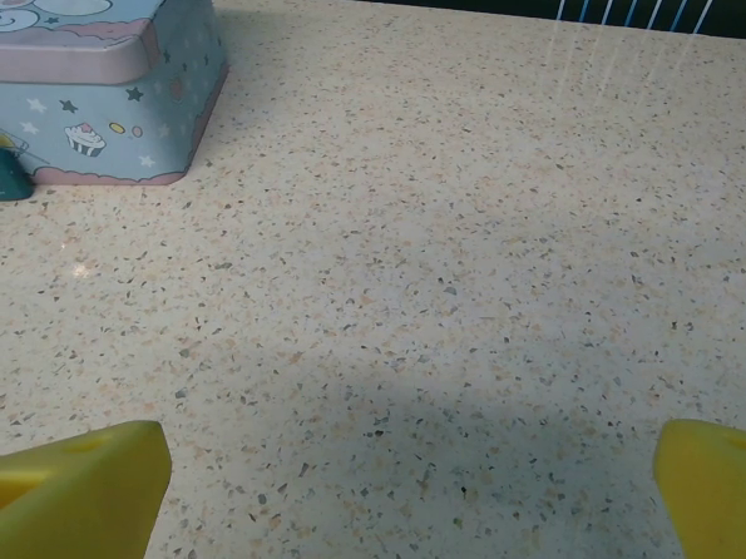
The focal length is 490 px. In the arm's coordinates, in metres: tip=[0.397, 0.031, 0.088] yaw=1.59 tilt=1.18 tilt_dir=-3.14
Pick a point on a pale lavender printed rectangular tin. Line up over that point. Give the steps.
Pale lavender printed rectangular tin: at (126, 108)
Going straight down, the gripper lands at: (399, 540)
Error right in the picture ≈ -0.124 m
Error up in the picture ≈ 0.159 m
Picture right, in the arm's axes = (cos(yaw), sin(yaw)) = (cos(1.59), sin(1.59)) = (-0.019, 1.000)
Picture up, in the arm's axes = (-sin(yaw), cos(yaw)) = (-1.000, -0.019)
Move = error right × picture right + error up × picture up = -0.124 × (-0.019, 1.000) + 0.159 × (-1.000, -0.019) = (-0.157, -0.127) m
Target = tip + move = (0.397, 0.031) + (-0.157, -0.127) = (0.240, -0.096) m
Length of the move = √((-0.157)² + (-0.127)²) = 0.202 m
Lined up before moving (within 0.02 m)? 0.202 ≥ 0.02, so no
